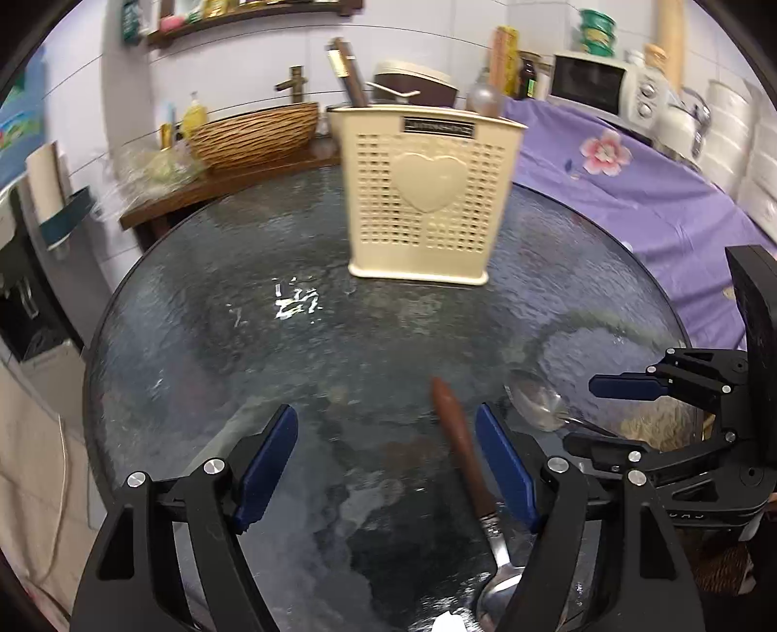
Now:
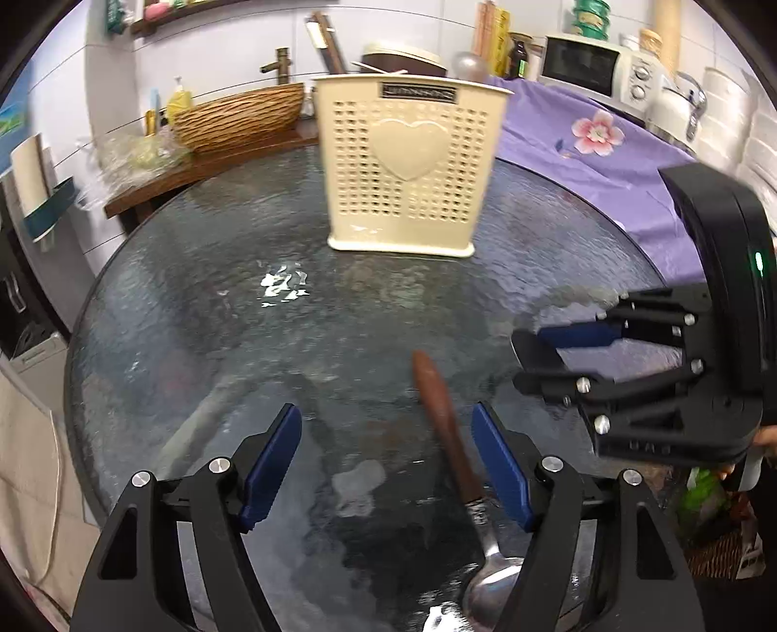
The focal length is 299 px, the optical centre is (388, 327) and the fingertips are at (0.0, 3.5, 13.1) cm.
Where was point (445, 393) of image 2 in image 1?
[461, 417]
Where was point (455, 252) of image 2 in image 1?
[471, 280]
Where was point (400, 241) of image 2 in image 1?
[419, 270]
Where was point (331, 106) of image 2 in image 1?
[355, 139]
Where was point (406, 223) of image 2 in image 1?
[424, 252]
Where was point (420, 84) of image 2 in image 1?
[440, 119]
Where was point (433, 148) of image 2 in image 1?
[452, 181]
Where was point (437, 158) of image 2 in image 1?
[455, 191]
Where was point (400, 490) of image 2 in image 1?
[418, 505]
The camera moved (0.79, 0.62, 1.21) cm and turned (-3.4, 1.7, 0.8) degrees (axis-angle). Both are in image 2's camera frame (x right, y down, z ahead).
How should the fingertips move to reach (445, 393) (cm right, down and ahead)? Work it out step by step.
In image 1: (461, 417)
Lens distortion: small
With the camera's turn undone = (461, 417) rotated by (3.4, -1.7, -0.8) degrees = (452, 396)
Shift in x = 452 - 445 = 7 px, too small to triangulate
Depth: about 15.9 cm
Right of the camera = (x - centre x) * depth / focal length = (445 - 388) * 15.9 / 299 = 3.0 cm
Down from the camera = (y - centre y) * depth / focal length = (393 - 327) * 15.9 / 299 = 3.5 cm
Offset = (right, down, depth) - fingertips = (3.0, 3.5, 15.9) - (0.0, 3.5, 13.1) = (3.0, 0.0, 2.8) cm
Between the fingers? no
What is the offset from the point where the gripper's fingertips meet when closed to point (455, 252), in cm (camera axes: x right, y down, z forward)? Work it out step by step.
In image 1: (471, 280)
Lens distortion: small
With the camera's turn undone = (471, 280) rotated by (3.4, -1.7, -0.8) degrees = (462, 261)
Shift in y = 261 - 252 = 9 px, too small to triangulate
Depth: about 26.1 cm
Right of the camera: about 6.2 cm
Down from the camera: about -6.8 cm
Offset = (right, down, depth) - fingertips = (6.2, -6.8, 26.1) - (0.0, 3.5, 13.1) = (6.2, -10.3, 13.0) cm
Between the fingers? no
